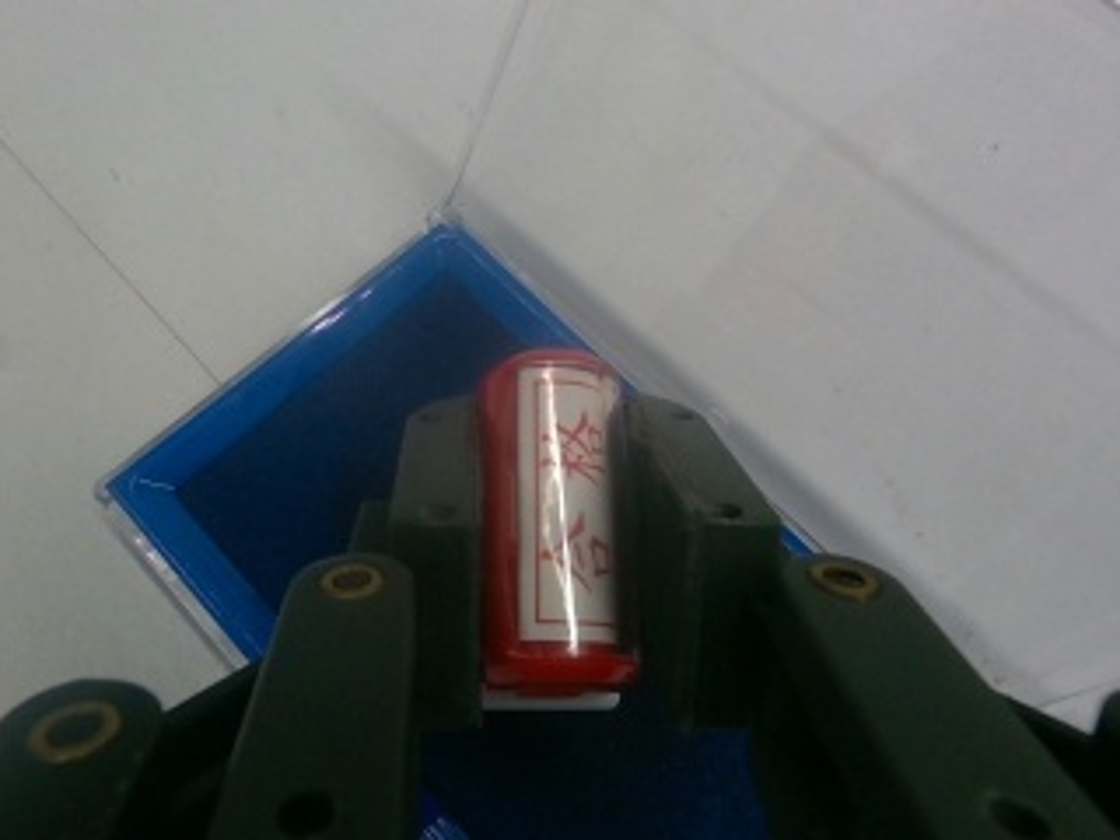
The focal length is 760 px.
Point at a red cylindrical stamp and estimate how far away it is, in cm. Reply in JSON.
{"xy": [558, 652], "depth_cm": 8.7}
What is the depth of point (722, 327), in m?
0.167
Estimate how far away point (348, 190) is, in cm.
17.5
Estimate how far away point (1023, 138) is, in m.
0.191
